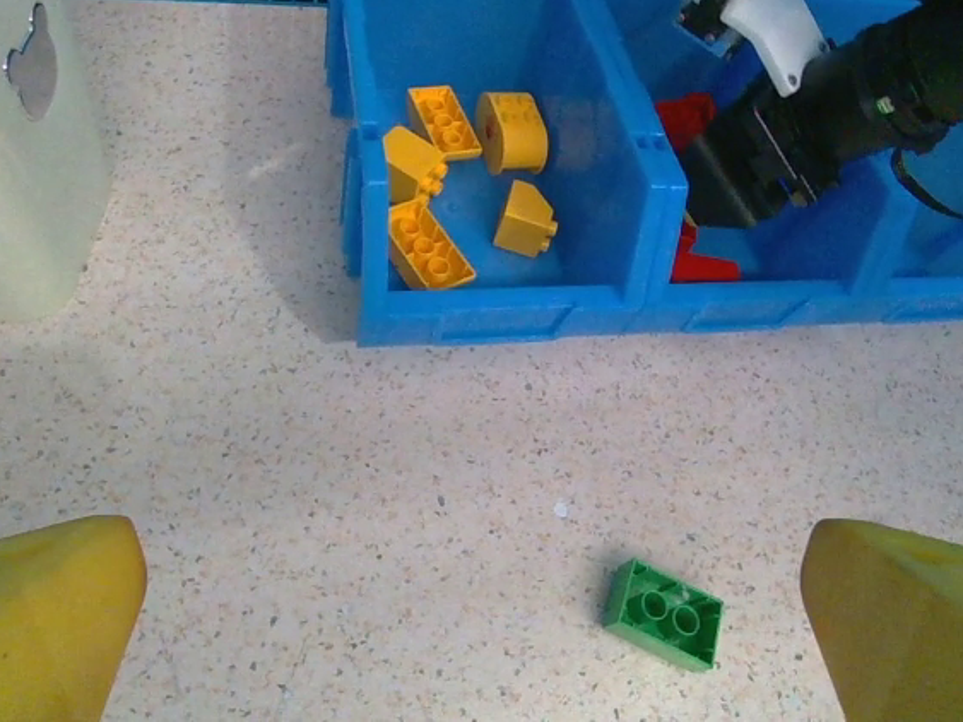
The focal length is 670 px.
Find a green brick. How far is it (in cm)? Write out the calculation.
Position in the image: (655, 611)
Endpoints: (611, 590), (716, 641)
Size in the image = sqrt((716 - 611)^2 + (641 - 590)^2) = 117 px
Real size ≈ 5.2 cm
Depth = focal length * real size / size in the image = 670 * 5.2 / 117 = 29.8 cm
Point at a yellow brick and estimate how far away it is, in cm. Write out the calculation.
Position in the image: (525, 226)
Endpoints: (519, 252), (539, 192)
Size in the image = sqrt((539 - 519)^2 + (252 - 192)^2) = 63 px
Real size ≈ 3.9 cm
Depth = focal length * real size / size in the image = 670 * 3.9 / 63 = 41.5 cm
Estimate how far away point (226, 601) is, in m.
0.293
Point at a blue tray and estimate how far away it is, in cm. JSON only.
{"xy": [568, 29], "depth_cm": 40.7}
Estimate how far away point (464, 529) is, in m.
0.332
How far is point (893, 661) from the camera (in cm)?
7.4
